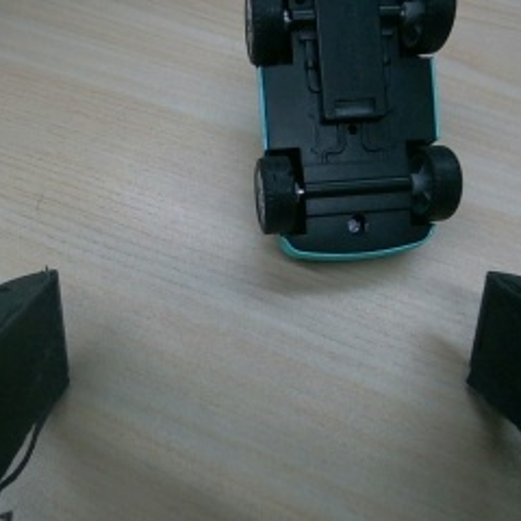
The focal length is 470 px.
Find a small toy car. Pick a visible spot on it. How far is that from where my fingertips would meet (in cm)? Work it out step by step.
Where the fingertips would meet: at (262, 287), depth ≈ 11.2 cm
Small toy car: at (359, 185), depth ≈ 10.0 cm
Forward = object depth − fingertip depth = 10.0 − 11.2 = -1.2 cm
Right of the fingertips ≈ 2.0 cm
Down from the fingertips ≈ -2.2 cm
Straight-line distance = √(forward² + right² + down²) = √((-1.2)² + 2.0² + (-2.2)²) = 3.2 cm
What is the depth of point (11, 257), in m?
0.114
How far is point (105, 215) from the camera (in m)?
0.119
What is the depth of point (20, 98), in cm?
14.0
